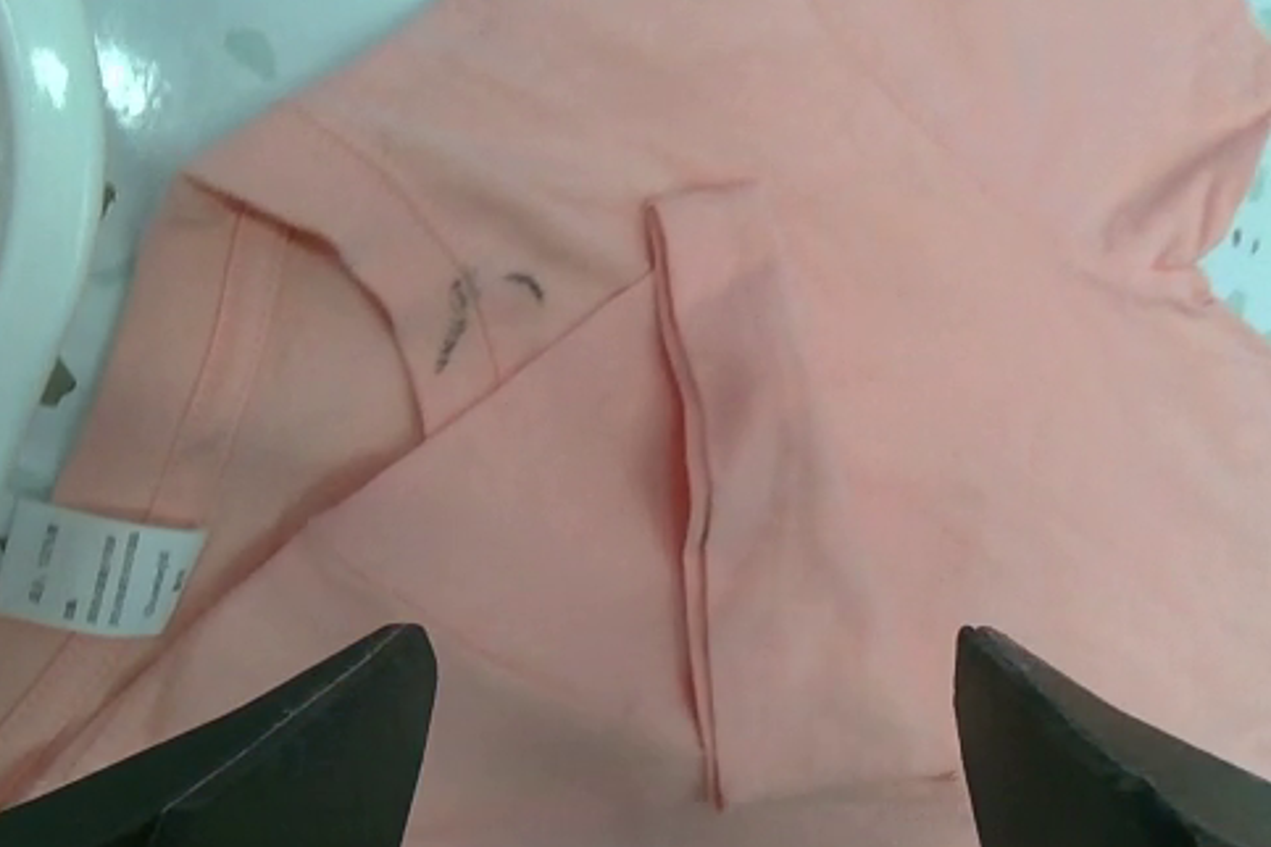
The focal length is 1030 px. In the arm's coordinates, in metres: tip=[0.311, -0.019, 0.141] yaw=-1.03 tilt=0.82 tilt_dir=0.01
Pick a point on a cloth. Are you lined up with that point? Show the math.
Cloth: pixel (714, 322)
Spot straight below the gripper: (469, 501)
Error right in the picture ≈ 0.069 m
Error up in the picture ≈ 0.044 m
Picture right, in the arm's axes = (cos(yaw), sin(yaw)) = (cos(-1.03), sin(-1.03)) = (0.515, -0.857)
Picture up, in the arm's axes = (-sin(yaw), cos(yaw)) = (0.857, 0.515)
Move = error right × picture right + error up × picture up = 0.069 × (0.515, -0.857) + 0.044 × (0.857, 0.515) = (0.073, -0.036) m
Goal = tip + move = (0.311, -0.019) + (0.073, -0.036) = (0.384, -0.055) m
Distance to move = √(0.073² + (-0.036)²) = 0.081 m
Lined up (within 0.02 m)? 0.081 ≥ 0.02, so no
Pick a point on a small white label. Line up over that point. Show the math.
Small white label: pixel (82, 572)
Spot straight below the gripper: (469, 501)
Error right in the picture ≈ -0.083 m
Error up in the picture ≈ -0.006 m
Picture right, in the arm's axes = (cos(yaw), sin(yaw)) = (cos(-1.03), sin(-1.03)) = (0.515, -0.857)
Picture up, in the arm's axes = (-sin(yaw), cos(yaw)) = (0.857, 0.515)
Move = error right × picture right + error up × picture up = -0.083 × (0.515, -0.857) + (-0.006) × (0.857, 0.515) = (-0.048, 0.068) m
Goal = tip + move = (0.311, -0.019) + (-0.048, 0.068) = (0.263, 0.049) m
Distance to move = √((-0.048)² + 0.068²) = 0.083 m
Lined up to begin with (within 0.02 m)? 0.083 ≥ 0.02, so no
